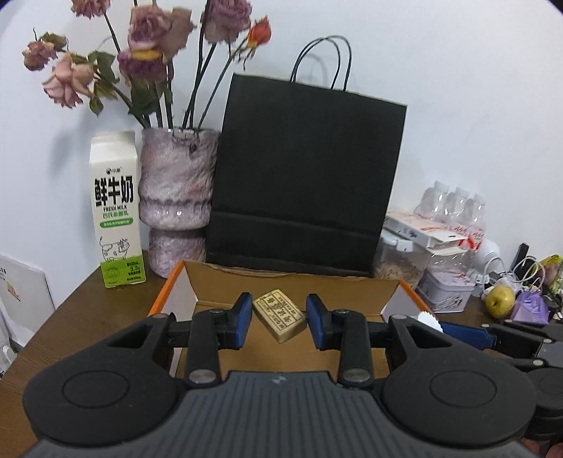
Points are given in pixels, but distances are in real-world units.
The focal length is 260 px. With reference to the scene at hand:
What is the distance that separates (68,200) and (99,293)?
30.6cm

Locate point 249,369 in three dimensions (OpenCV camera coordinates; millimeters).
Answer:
(-35, 151, 269)

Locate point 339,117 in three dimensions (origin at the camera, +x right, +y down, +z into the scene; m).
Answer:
(0.079, -0.159, 0.324)

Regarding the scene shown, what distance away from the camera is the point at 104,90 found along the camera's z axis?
0.252 m

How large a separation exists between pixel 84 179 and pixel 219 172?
0.358 meters

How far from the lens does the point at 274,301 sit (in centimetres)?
15.3

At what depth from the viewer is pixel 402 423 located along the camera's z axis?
4.0cm

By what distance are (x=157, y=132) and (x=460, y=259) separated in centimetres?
61.0

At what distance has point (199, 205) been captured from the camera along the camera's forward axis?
1.219ft

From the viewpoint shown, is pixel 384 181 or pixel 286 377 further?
pixel 384 181

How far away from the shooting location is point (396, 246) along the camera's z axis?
0.379 metres

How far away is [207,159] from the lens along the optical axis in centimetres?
35.3

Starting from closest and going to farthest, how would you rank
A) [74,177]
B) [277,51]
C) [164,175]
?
[164,175] < [277,51] < [74,177]

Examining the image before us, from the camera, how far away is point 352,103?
0.316 m

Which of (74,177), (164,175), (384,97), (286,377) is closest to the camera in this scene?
(286,377)

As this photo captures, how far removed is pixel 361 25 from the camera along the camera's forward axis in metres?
0.355

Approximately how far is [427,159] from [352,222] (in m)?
0.243

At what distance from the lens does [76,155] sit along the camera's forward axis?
42.6 centimetres

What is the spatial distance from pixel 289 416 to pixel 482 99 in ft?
2.152

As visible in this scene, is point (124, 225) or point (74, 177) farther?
point (74, 177)

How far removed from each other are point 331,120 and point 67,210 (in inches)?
23.52

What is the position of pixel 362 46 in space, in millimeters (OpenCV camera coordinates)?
(149, -342, 372)

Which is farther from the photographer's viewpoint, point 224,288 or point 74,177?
point 74,177
